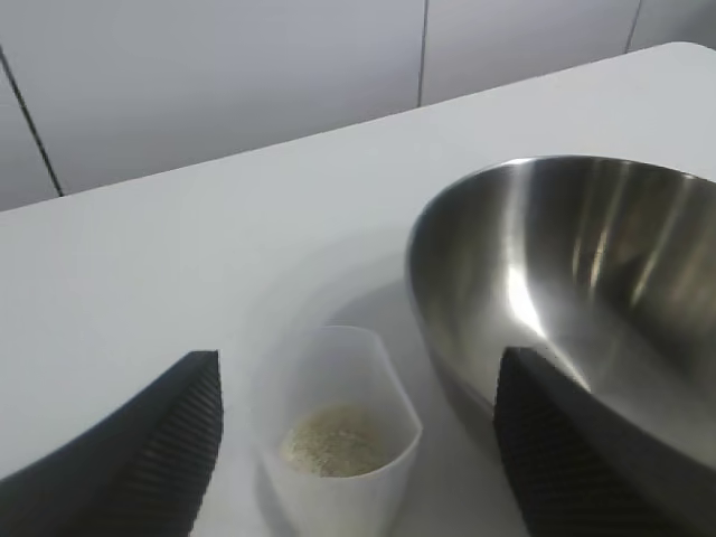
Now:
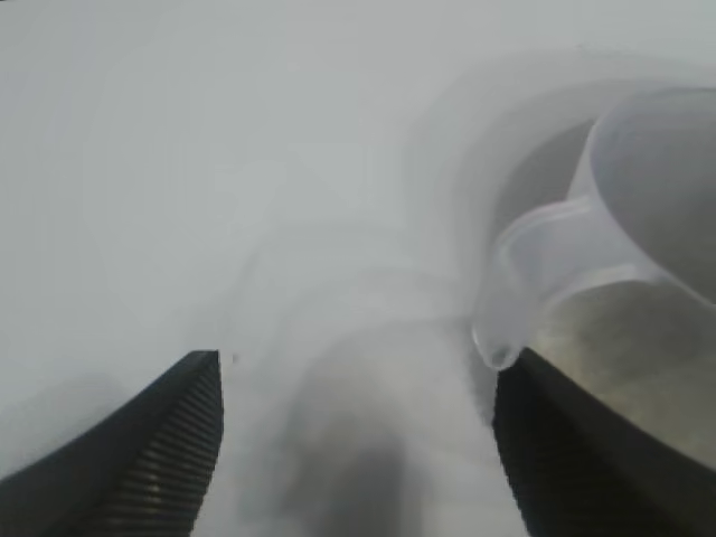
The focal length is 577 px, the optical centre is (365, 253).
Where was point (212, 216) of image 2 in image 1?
[106, 379]
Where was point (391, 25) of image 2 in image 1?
[254, 212]
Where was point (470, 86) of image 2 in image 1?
[300, 260]
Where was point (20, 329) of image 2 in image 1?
out of view
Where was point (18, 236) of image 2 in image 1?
out of view
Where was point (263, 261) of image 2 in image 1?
hidden
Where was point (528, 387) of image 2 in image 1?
on the gripper
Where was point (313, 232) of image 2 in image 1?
hidden
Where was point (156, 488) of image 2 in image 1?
on the gripper
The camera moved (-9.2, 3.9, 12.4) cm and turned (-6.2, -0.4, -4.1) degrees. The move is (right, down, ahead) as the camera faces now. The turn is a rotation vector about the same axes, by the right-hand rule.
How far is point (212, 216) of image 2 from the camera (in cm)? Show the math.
Match in image 1: (106, 379)
Lens distortion: small
Corrected for the turn = (106, 379) rotated by (6.2, 0.4, 4.1) degrees = (109, 296)
Shift in x = 109 - 212 = -103 px
Pixels from centre = 109 - 365 = -256 px
Depth = (focal length × move right - pixels from centre × move ahead) / shift = (577 × (-9.2) - (-256) × 12.4) / (-103) = (-5308.4 - (-3174.4)) / (-103) = -2134 / (-103) = 20.7 cm
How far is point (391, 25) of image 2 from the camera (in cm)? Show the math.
Match in image 1: (254, 212)
Lens distortion: small
Corrected for the turn = (254, 212) rotated by (6.2, 0.4, 4.1) degrees = (262, 141)
Shift in x = 262 - 391 = -129 px
Pixels from centre = 262 - 365 = -103 px
Depth = (focal length × move right - pixels from centre × move ahead) / shift = (577 × (-9.2) - (-103) × 12.4) / (-129) = (-5308.4 - (-1277.2)) / (-129) = -4031.2 / (-129) = 31.2 cm
